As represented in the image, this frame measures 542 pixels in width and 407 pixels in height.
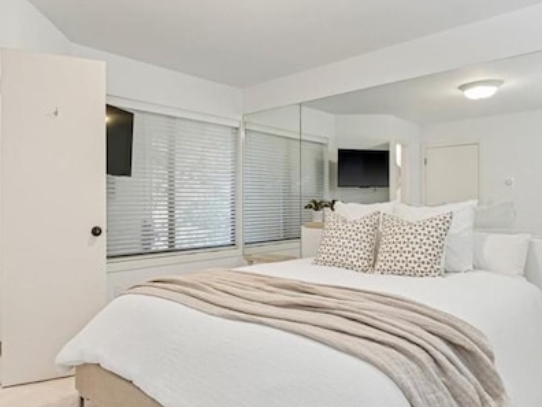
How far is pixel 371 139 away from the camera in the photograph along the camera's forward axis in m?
3.82

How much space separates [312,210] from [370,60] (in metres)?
1.46

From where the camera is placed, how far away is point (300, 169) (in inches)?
173

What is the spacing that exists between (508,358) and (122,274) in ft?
9.67

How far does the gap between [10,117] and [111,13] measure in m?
1.02

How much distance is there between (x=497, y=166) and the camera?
319 cm

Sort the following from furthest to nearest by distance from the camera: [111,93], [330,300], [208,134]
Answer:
[208,134]
[111,93]
[330,300]

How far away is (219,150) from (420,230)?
8.54ft

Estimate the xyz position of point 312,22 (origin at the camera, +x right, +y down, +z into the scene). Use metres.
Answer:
(0.29, -1.32, 3.13)

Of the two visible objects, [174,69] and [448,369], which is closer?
[448,369]

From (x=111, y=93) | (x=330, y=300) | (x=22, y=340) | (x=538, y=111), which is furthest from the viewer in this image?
(x=111, y=93)

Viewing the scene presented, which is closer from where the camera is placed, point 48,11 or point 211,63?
point 48,11

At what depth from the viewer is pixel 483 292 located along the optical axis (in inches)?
89.4

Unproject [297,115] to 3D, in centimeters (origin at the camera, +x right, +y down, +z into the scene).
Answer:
(25, -90, 437)

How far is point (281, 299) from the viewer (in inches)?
72.5

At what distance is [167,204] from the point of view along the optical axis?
13.6 ft

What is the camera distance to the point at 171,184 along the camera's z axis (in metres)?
4.20

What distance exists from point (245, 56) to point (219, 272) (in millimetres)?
2167

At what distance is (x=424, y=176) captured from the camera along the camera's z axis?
351cm

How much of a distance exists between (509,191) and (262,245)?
2.45 meters

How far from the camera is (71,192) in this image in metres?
2.77

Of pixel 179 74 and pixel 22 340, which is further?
pixel 179 74

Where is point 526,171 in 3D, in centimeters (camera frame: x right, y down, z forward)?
(170, -21, 309)
